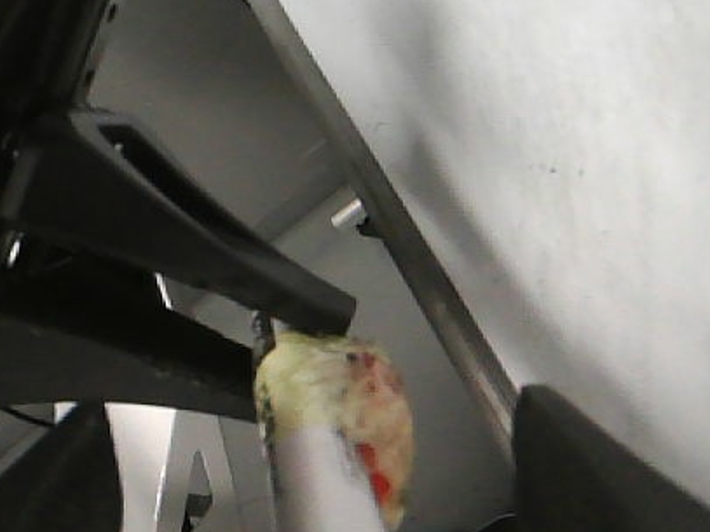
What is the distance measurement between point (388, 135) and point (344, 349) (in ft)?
0.54

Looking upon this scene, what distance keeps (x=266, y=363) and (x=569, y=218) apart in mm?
96

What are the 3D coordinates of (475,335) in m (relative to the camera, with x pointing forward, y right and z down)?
(0.275, 0.038, 0.022)

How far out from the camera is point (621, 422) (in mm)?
214

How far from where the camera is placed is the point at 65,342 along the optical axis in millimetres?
177

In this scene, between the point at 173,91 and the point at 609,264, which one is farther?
the point at 173,91

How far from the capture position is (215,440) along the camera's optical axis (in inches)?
21.10

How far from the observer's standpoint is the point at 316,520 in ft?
0.35

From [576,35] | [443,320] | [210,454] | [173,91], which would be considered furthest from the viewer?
[173,91]

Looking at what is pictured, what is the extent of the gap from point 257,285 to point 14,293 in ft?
0.18

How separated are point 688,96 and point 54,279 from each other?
0.13m

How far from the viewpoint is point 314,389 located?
139mm

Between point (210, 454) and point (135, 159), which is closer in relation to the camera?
point (135, 159)

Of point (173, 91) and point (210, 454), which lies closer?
point (210, 454)

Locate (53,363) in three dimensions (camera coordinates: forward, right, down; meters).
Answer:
(0.180, -0.064, 0.021)

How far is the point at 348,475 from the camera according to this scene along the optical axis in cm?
11.8

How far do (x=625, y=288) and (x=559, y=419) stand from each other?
0.10 m

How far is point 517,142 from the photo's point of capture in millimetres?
228

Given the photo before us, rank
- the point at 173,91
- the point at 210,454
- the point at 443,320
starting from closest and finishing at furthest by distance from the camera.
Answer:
the point at 443,320 → the point at 210,454 → the point at 173,91

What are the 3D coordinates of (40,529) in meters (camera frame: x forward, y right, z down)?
(0.083, -0.030, 0.025)

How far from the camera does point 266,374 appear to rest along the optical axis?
0.15 m

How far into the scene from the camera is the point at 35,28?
0.16m

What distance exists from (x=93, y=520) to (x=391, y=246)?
219 millimetres
